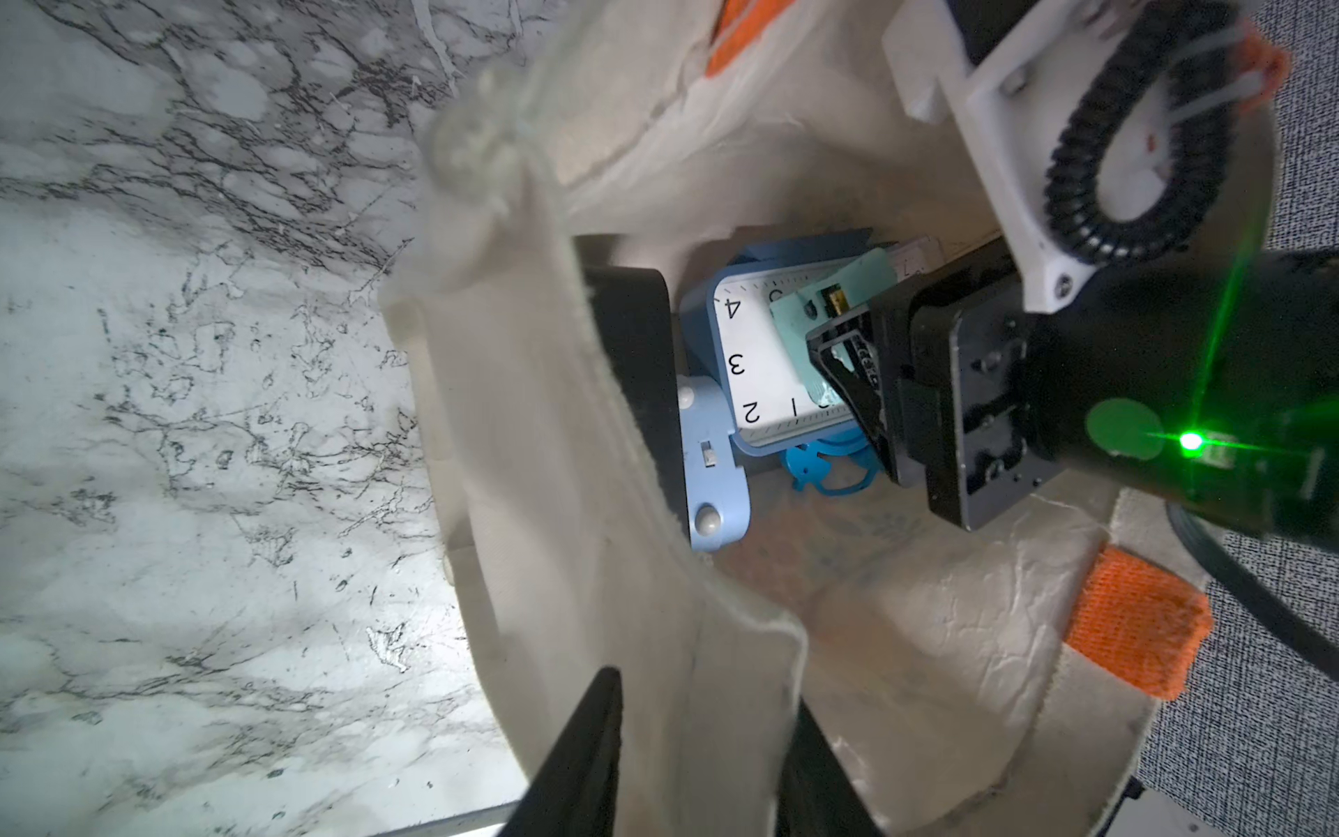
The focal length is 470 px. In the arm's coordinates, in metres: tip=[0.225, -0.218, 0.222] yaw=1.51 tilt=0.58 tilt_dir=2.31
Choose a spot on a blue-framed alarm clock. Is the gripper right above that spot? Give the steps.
Blue-framed alarm clock: pixel (745, 362)
Spot straight below the gripper: (542, 491)
Gap right in the picture ≈ 0.100 m
Gap up in the picture ≈ 0.073 m
Picture right, in the arm's axes = (cos(yaw), sin(yaw)) = (cos(1.51), sin(1.51)) = (0.061, 0.998)
Picture up, in the arm's axes = (-sin(yaw), cos(yaw)) = (-0.998, 0.061)
Move = gap right · picture right + gap up · picture up = 0.100 · (0.061, 0.998) + 0.073 · (-0.998, 0.061) = (-0.067, 0.104) m
Goal = tip + move = (0.225, -0.218) + (-0.067, 0.104) = (0.158, -0.114) m
Distance to move = √((-0.067)² + 0.104²) = 0.124 m
Lined up (within 0.02 m)? 0.124 ≥ 0.02, so no
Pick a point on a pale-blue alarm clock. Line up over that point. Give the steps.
Pale-blue alarm clock: pixel (713, 470)
Spot straight below the gripper: (542, 491)
Gap right in the picture ≈ 0.066 m
Gap up in the picture ≈ 0.023 m
Picture right, in the arm's axes = (cos(yaw), sin(yaw)) = (cos(1.51), sin(1.51)) = (0.061, 0.998)
Picture up, in the arm's axes = (-sin(yaw), cos(yaw)) = (-0.998, 0.061)
Move = gap right · picture right + gap up · picture up = 0.066 · (0.061, 0.998) + 0.023 · (-0.998, 0.061) = (-0.019, 0.067) m
Goal = tip + move = (0.225, -0.218) + (-0.019, 0.067) = (0.206, -0.151) m
Distance to move = √((-0.019)² + 0.067²) = 0.070 m
Lined up before the move (within 0.02 m)? 0.070 ≥ 0.02, so no
